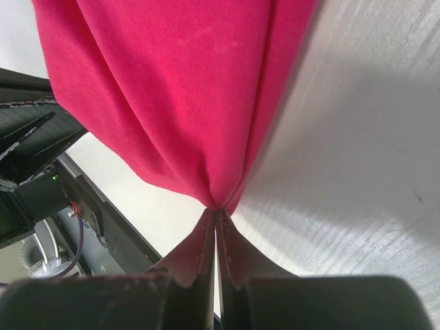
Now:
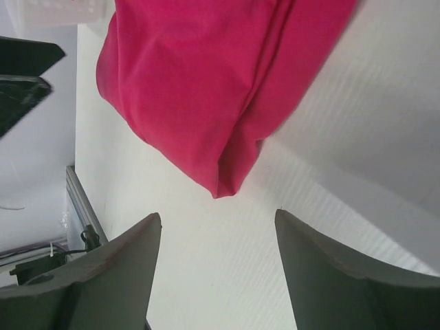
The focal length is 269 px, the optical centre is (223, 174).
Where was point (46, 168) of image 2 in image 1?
out of view
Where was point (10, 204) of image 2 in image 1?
out of view
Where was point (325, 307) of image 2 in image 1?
on the gripper
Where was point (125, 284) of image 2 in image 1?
on the gripper
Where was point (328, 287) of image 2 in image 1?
on the gripper
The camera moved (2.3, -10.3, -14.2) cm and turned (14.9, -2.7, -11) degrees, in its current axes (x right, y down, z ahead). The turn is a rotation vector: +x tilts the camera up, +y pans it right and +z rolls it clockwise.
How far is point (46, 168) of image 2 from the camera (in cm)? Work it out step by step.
In image 1: out of view, so can't triangulate
Depth ≈ 69.2 cm
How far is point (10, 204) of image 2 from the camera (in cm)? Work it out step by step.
In image 1: out of view, so can't triangulate
Depth ≈ 70.0 cm
